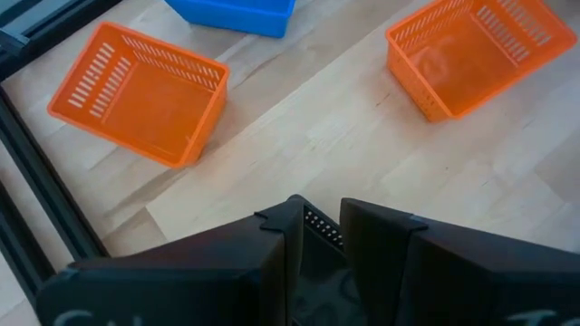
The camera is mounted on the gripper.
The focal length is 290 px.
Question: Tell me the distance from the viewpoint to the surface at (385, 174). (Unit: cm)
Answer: 31.7 centimetres or so.

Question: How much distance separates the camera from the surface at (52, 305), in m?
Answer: Roughly 0.037 metres from the viewpoint.

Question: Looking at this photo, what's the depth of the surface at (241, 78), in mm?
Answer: Looks like 336 millimetres.

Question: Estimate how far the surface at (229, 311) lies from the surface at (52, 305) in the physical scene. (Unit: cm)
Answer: They're about 2.3 centimetres apart.

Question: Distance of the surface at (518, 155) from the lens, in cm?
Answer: It's 32.4 centimetres away.

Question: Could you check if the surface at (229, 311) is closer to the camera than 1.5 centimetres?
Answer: no

